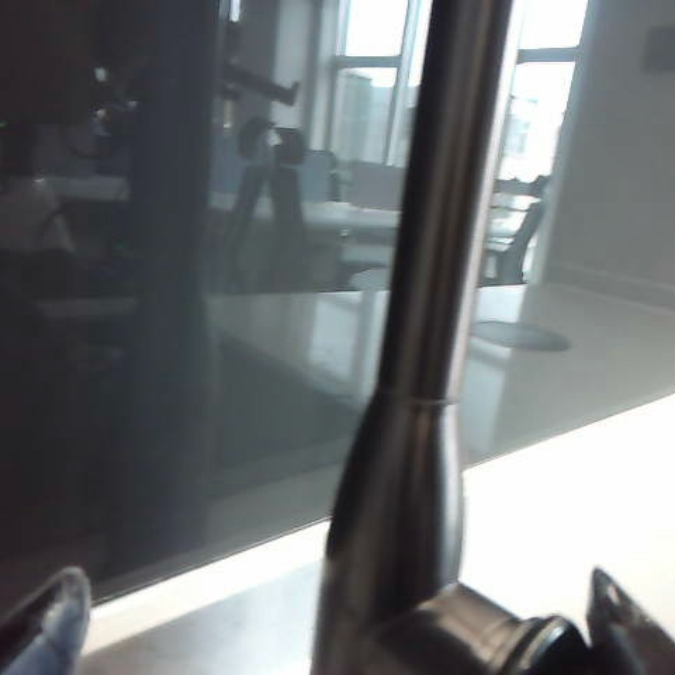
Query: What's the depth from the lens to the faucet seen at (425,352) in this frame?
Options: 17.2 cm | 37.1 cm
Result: 17.2 cm
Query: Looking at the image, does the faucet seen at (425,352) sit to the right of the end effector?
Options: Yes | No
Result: Yes
